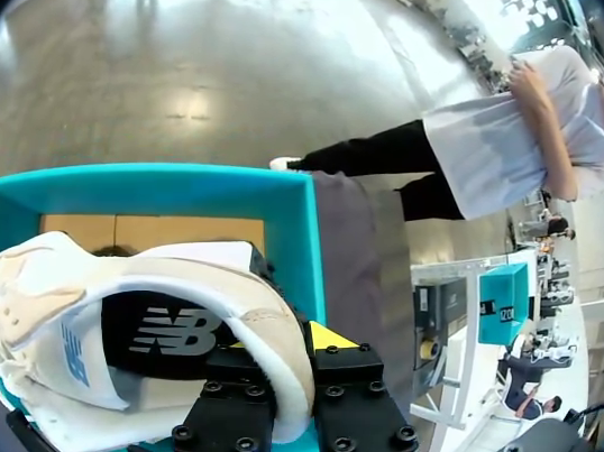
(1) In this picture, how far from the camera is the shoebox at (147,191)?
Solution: 18.8 cm
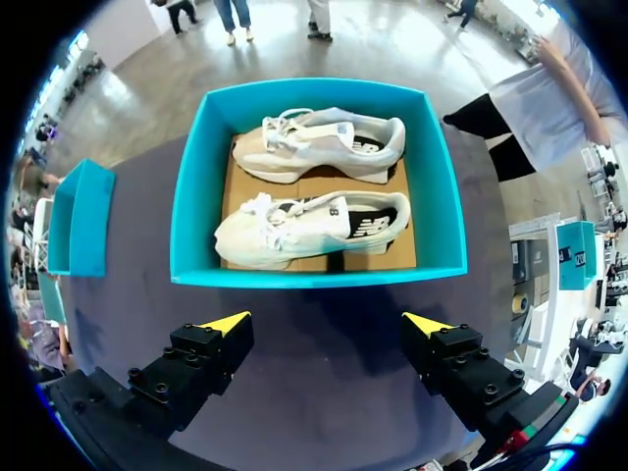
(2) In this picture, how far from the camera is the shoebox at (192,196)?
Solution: 24.4 cm
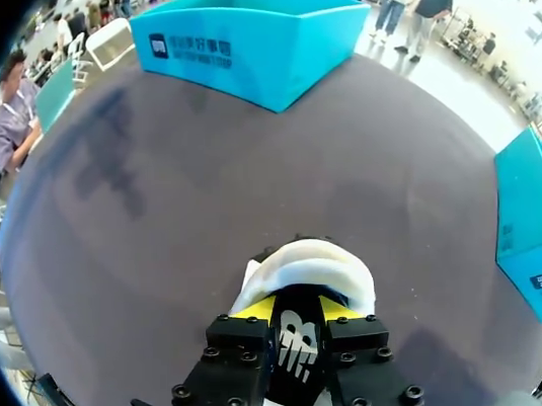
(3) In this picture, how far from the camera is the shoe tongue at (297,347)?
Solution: 10.4 cm
